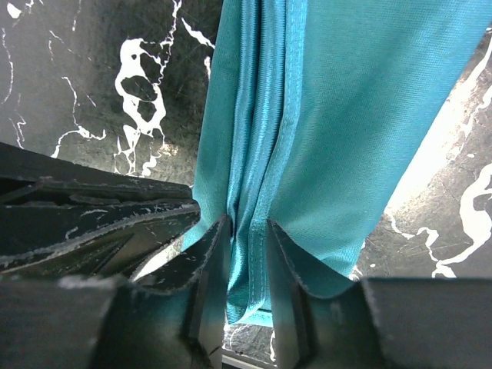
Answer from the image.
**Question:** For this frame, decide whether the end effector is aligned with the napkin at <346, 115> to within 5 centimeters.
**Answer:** No

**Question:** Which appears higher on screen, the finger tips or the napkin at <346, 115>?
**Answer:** The napkin at <346, 115>

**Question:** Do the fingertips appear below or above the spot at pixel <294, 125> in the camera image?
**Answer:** Below

